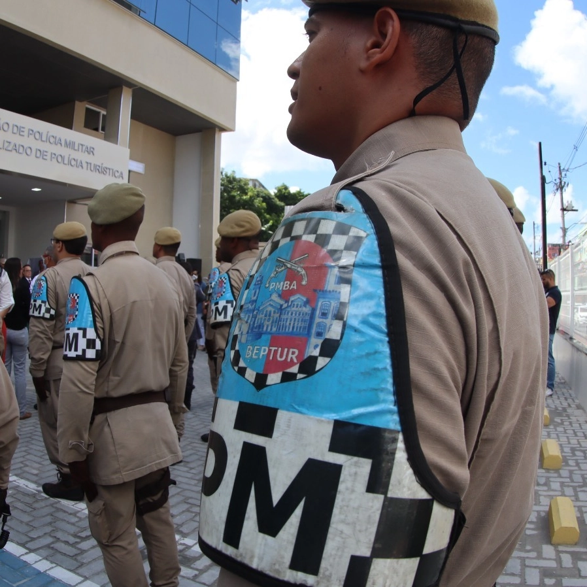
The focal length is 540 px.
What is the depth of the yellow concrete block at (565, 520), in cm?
400.4
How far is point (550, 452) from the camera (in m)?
5.711
